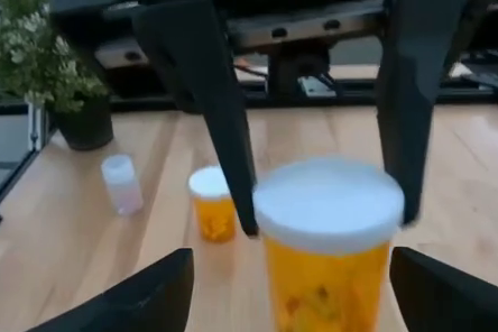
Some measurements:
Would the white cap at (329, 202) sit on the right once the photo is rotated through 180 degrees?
no
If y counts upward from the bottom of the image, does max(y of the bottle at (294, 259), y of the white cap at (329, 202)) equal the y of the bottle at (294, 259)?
no
